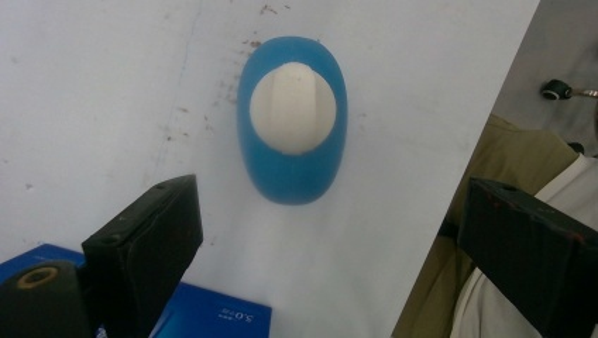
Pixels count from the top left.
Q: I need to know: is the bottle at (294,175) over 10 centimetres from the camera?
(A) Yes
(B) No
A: (A) Yes
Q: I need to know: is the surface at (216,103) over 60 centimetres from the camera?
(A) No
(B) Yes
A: (A) No
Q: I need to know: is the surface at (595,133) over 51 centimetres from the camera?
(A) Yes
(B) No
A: (A) Yes
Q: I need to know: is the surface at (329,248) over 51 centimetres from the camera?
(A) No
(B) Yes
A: (A) No
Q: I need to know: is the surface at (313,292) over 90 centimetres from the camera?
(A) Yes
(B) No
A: (B) No
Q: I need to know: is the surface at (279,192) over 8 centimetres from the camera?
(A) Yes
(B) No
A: (A) Yes
